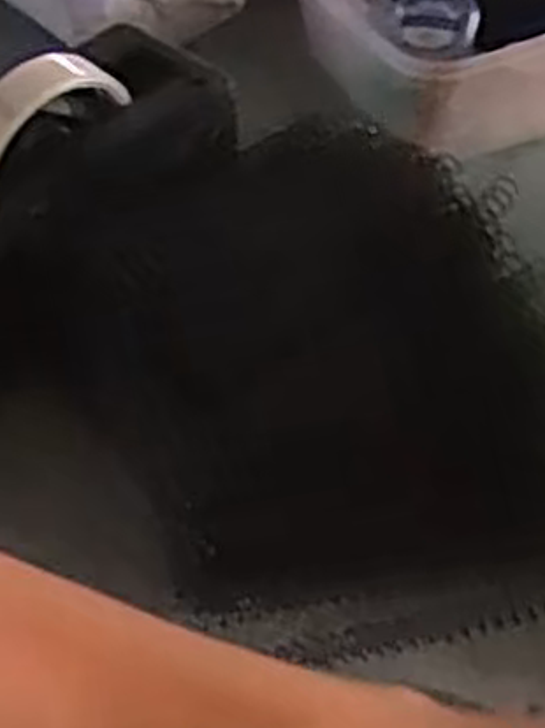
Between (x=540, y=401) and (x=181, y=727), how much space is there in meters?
0.23

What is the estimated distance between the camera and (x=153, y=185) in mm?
526

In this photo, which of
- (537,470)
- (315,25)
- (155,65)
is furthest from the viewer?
(315,25)

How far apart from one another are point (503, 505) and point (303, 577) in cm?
8.2

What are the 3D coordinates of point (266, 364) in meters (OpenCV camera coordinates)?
(-0.003, 0.000, 0.518)

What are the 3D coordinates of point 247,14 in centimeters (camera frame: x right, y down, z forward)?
(-1.4, -19.9, 71.3)

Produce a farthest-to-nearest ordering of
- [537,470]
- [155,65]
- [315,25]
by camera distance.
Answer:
[315,25] > [155,65] > [537,470]

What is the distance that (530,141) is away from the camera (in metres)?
0.67

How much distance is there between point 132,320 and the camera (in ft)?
1.70

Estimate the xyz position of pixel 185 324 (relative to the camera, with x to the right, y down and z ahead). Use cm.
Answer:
(-3.6, -1.6, 51.8)

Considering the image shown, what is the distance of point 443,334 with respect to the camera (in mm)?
509

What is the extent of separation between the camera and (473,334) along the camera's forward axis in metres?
0.51

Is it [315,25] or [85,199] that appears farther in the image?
[315,25]

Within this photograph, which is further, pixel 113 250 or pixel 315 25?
pixel 315 25

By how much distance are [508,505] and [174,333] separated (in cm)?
14.8

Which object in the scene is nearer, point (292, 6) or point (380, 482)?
point (380, 482)

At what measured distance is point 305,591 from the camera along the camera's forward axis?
18.84 inches

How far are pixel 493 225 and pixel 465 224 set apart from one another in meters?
0.02

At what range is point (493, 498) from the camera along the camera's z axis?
19.50 inches

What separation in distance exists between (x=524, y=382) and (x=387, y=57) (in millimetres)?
212

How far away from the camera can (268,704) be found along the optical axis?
0.34 meters

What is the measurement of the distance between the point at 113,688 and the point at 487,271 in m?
0.24

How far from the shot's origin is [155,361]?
519 mm
